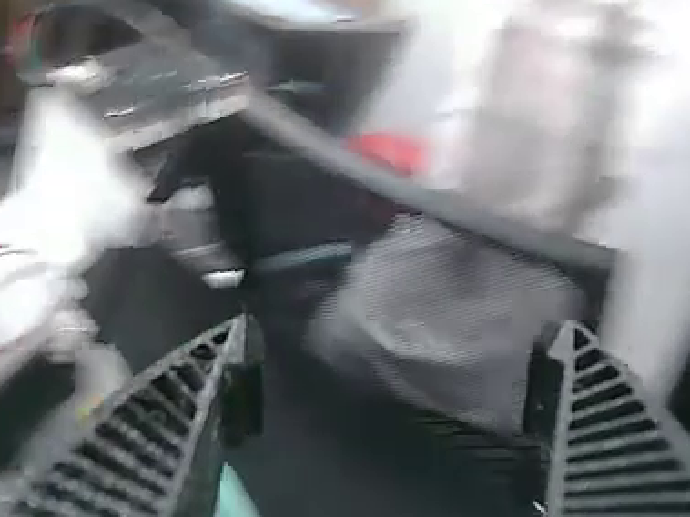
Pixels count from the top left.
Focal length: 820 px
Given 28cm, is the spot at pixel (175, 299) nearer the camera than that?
No.
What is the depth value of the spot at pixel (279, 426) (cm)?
58.9
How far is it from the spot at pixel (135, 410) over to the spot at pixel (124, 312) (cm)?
57.8
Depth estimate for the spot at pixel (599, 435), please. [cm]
9.9
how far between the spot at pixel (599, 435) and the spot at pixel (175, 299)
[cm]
61.8
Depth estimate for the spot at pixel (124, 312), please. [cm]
66.2
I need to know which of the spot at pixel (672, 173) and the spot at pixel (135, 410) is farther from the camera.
spot at pixel (672, 173)
